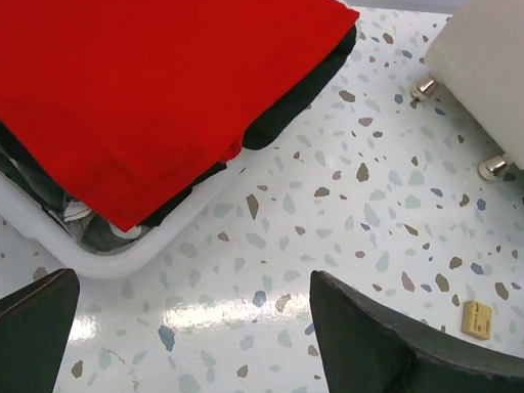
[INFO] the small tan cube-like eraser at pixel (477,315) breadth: 1.0 inches
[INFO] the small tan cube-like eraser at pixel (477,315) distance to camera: 15.1 inches
